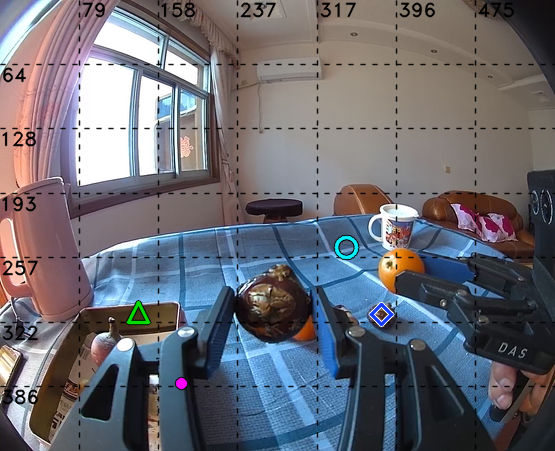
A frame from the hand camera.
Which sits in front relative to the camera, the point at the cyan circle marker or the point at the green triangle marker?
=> The point at the green triangle marker
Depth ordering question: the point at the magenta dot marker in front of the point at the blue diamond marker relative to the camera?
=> Yes
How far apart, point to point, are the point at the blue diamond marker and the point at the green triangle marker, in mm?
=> Roughly 296 millimeters
